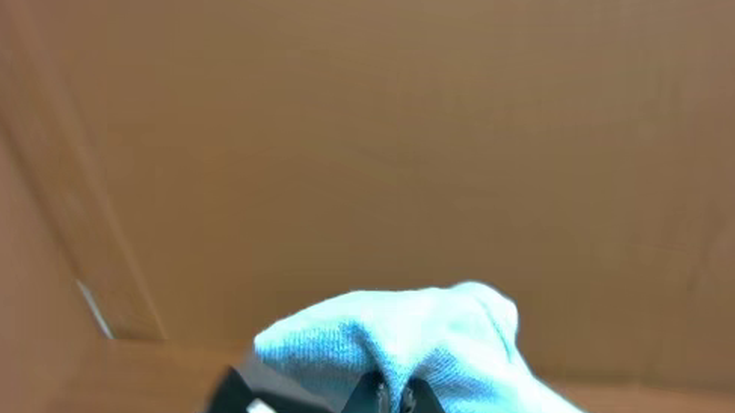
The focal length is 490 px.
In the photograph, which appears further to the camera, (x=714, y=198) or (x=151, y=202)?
(x=151, y=202)

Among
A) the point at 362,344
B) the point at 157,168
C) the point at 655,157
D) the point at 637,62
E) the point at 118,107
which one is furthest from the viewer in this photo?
the point at 157,168

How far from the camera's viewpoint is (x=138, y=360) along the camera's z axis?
2.739 feet

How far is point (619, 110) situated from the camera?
1.690ft

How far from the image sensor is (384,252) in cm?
67.4

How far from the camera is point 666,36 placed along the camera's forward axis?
1.526 ft

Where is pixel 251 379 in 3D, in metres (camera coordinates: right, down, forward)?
(-0.159, 0.238, 0.677)

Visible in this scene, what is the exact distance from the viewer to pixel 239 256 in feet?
2.340

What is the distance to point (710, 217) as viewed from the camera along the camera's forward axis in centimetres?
58.0

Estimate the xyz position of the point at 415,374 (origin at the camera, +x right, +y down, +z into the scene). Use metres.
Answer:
(0.010, 0.033, 0.096)

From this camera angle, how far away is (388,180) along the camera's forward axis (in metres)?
0.605

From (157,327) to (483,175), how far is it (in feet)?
1.962

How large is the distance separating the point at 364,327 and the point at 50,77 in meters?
0.633

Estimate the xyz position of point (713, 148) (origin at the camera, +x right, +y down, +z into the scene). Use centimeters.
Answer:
(39.0, -6.6, 52.8)

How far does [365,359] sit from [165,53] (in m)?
0.535

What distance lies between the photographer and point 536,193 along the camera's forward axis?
0.588 meters

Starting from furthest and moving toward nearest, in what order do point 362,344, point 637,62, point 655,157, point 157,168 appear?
point 157,168
point 655,157
point 637,62
point 362,344

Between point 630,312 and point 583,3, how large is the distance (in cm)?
45.2

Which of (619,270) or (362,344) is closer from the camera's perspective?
(362,344)

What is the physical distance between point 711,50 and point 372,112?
13.78 inches

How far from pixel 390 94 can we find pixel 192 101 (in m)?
0.227

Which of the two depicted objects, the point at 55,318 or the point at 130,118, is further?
the point at 55,318

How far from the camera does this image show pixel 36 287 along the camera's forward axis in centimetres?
72.9
